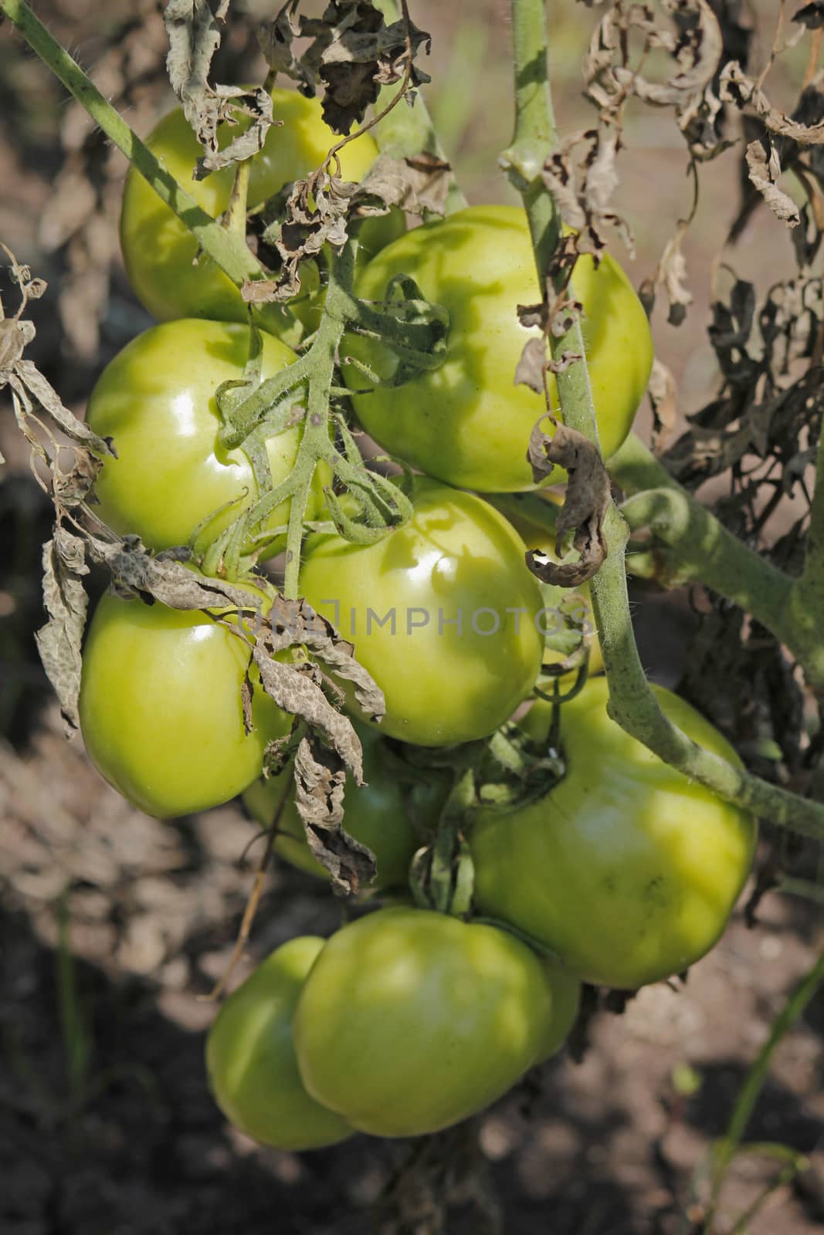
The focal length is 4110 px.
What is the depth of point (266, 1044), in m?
0.911
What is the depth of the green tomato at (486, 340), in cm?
83.7
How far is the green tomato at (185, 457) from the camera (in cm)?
83.7
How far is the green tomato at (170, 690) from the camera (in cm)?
83.5
